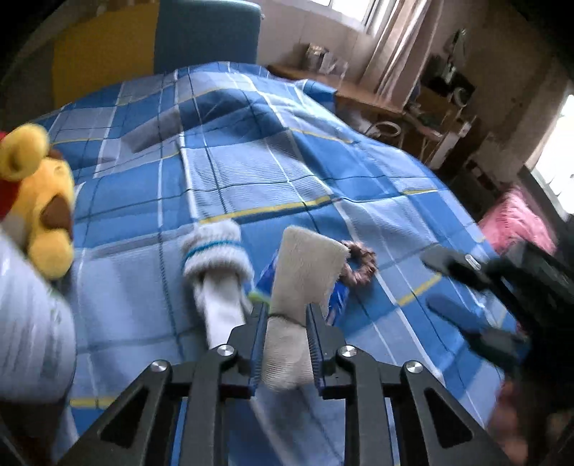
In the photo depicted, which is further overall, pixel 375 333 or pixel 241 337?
pixel 375 333

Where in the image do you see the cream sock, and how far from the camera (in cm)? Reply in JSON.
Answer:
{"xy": [301, 283], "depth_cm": 14.1}

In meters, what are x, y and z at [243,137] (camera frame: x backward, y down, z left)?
(-0.324, -0.185, 0.069)

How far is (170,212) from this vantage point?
0.215 meters

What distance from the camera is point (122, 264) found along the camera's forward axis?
0.554 ft

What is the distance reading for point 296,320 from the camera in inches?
5.53

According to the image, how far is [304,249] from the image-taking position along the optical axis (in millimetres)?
143

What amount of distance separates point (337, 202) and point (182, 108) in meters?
0.336

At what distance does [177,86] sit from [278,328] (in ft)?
1.797

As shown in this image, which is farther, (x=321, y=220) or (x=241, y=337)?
(x=321, y=220)

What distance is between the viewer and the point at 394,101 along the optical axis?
107.0 centimetres

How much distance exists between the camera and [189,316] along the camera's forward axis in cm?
16.2

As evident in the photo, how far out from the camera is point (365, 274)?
8.25 inches

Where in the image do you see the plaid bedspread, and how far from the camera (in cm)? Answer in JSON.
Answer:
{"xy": [251, 172], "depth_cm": 28.0}

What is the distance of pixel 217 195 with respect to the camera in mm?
245

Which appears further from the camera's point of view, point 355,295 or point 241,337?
point 355,295

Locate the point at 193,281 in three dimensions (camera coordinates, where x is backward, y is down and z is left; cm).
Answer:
(-14.9, 2.3, 6.7)

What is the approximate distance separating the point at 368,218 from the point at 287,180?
120 millimetres

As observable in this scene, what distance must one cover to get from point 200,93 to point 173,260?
0.353 metres
